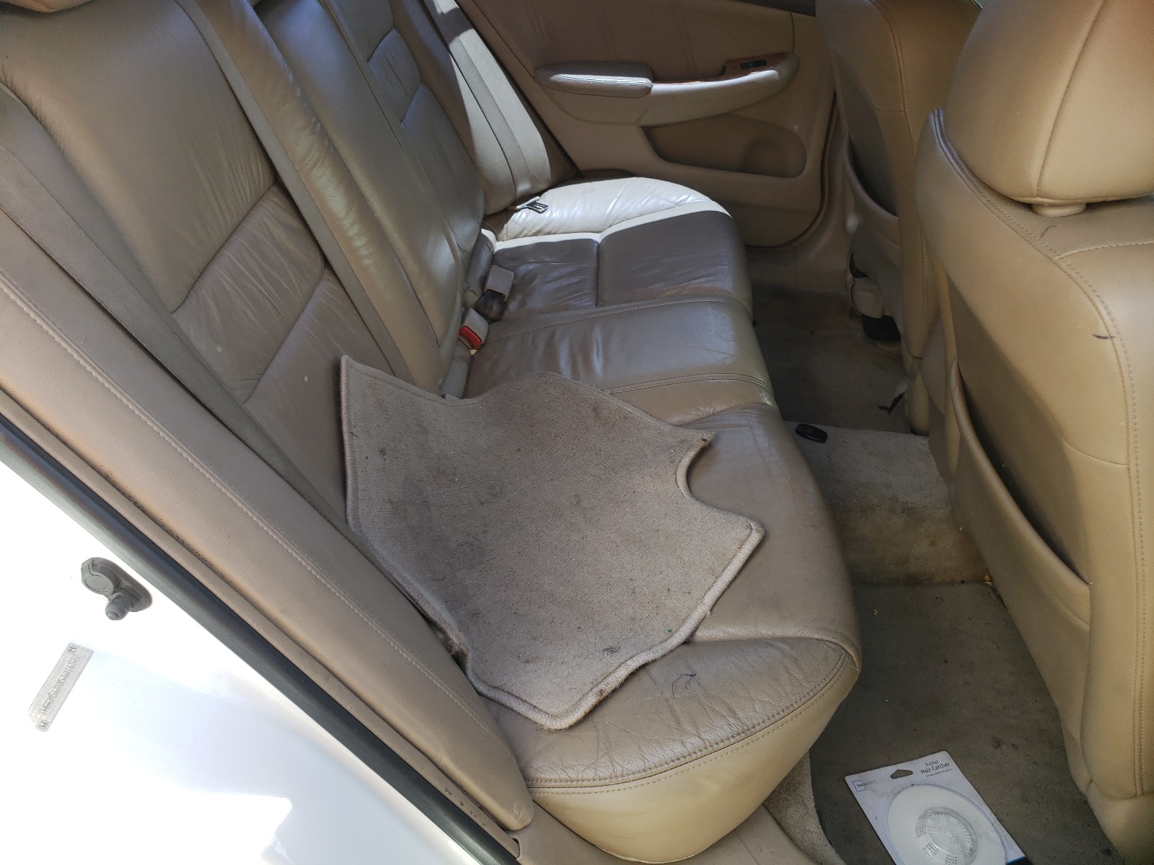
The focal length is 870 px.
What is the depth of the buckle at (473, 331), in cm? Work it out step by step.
Edges: (462, 320), (485, 339)
True span ~ 4.3 cm
Span in the image = sqrt((485 - 462)**2 + (339 - 320)**2) = 30 px
Depth = focal length * true span / span in the image = 870 * 4.3 / 30 = 124.7 cm
